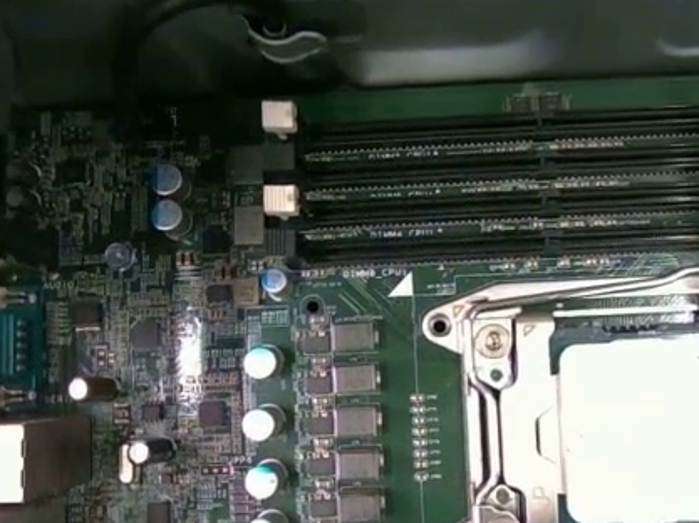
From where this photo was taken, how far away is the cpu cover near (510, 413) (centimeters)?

15.5 cm.

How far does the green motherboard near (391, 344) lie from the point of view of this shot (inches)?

6.5 in.

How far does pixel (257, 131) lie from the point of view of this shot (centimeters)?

18.1 cm.

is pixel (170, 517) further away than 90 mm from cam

Yes.

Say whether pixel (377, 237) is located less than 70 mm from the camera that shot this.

No.

